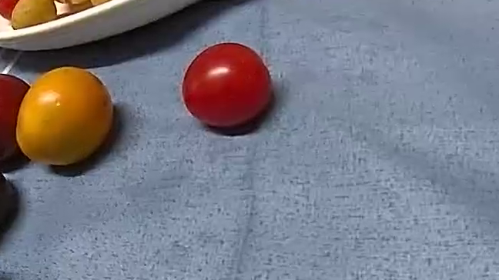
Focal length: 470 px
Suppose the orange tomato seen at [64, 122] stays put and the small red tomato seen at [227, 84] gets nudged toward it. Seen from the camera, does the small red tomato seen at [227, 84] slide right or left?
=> Left
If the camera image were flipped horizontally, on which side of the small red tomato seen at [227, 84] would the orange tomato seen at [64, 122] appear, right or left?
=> Right
